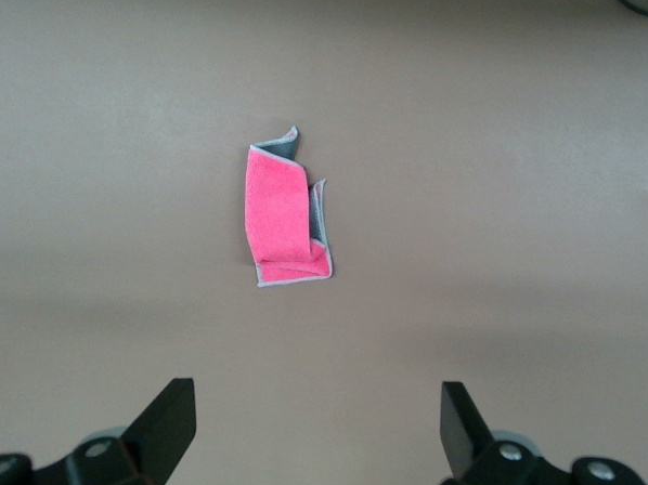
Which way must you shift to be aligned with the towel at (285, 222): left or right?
left
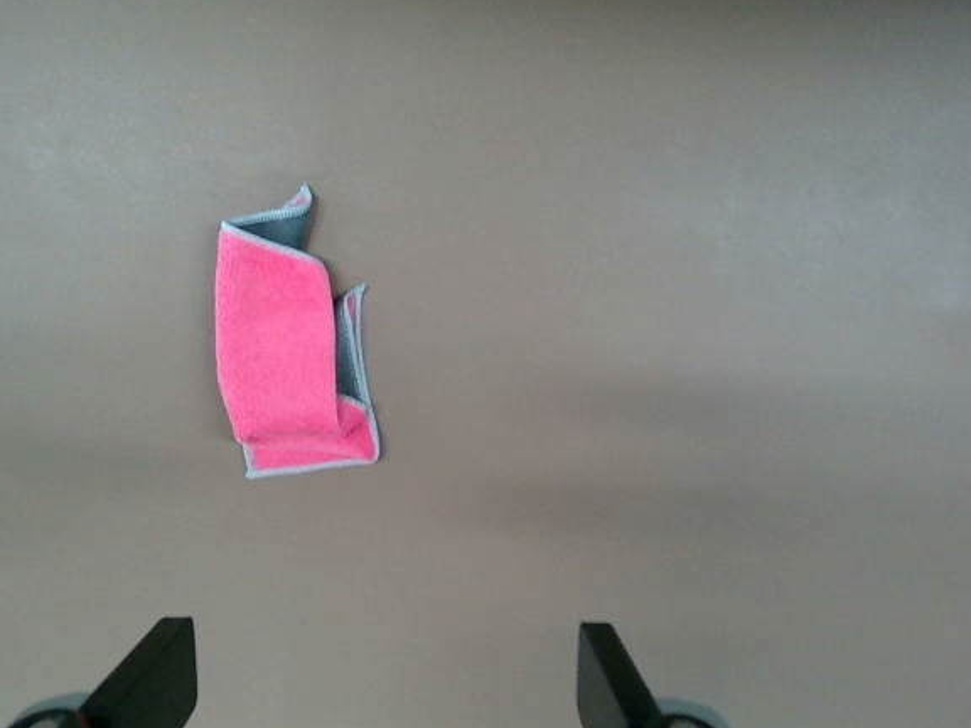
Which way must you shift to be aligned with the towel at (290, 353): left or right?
left
